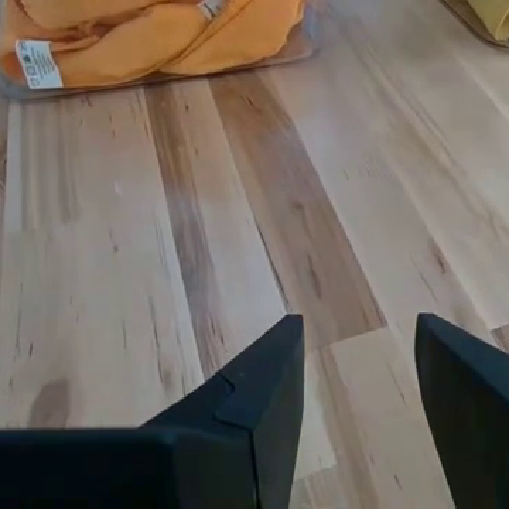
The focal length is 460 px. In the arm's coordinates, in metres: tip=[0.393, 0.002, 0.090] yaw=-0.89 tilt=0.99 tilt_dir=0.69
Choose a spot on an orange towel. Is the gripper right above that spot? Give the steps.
Orange towel: at (120, 40)
Where the gripper would land: (355, 443)
Offset right in the picture ≈ -0.143 m
Offset up in the picture ≈ 0.234 m
Picture right, in the arm's axes = (cos(yaw), sin(yaw)) = (cos(-0.89), sin(-0.89)) = (0.629, -0.777)
Picture up, in the arm's axes = (-sin(yaw), cos(yaw)) = (0.777, 0.629)
Move = offset right × picture right + offset up × picture up = -0.143 × (0.629, -0.777) + 0.234 × (0.777, 0.629) = (0.092, 0.258) m
Target = tip + move = (0.393, 0.002) + (0.092, 0.258) = (0.485, 0.260) m
Distance to move = √(0.092² + 0.258²) = 0.274 m
Lined up (within 0.02 m)? 0.274 ≥ 0.02, so no
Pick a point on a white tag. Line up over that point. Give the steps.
White tag: at (33, 50)
Where the gripper would land: (355, 443)
Offset right in the picture ≈ -0.198 m
Offset up in the picture ≈ 0.226 m
Picture right, in the arm's axes = (cos(yaw), sin(yaw)) = (cos(-0.89), sin(-0.89)) = (0.629, -0.777)
Picture up, in the arm's axes = (-sin(yaw), cos(yaw)) = (0.777, 0.629)
Move = offset right × picture right + offset up × picture up = -0.198 × (0.629, -0.777) + 0.226 × (0.777, 0.629) = (0.051, 0.296) m
Target = tip + move = (0.393, 0.002) + (0.051, 0.296) = (0.444, 0.298) m
Distance to move = √(0.051² + 0.296²) = 0.300 m
Already lined up (within 0.02 m)? 0.300 ≥ 0.02, so no
